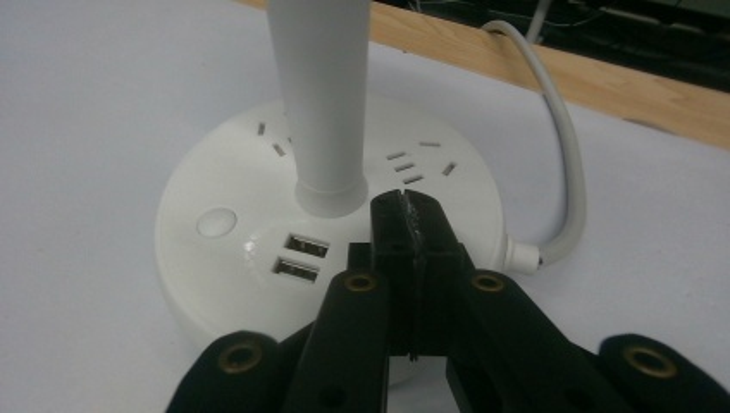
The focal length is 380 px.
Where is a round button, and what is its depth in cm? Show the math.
Pixel: (216, 222)
Edges: (197, 222), (235, 222)
Span in pixels = 235 - 197 = 38 px
Physical span: about 1.2 cm
Distance from the camera = focal length * physical span / span in pixels = 380 * 1.2 / 38 = 12.0 cm
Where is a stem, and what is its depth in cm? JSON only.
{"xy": [321, 95], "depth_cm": 8.8}
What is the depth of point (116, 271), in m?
0.139
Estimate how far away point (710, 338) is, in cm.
12.9
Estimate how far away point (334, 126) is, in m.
0.096
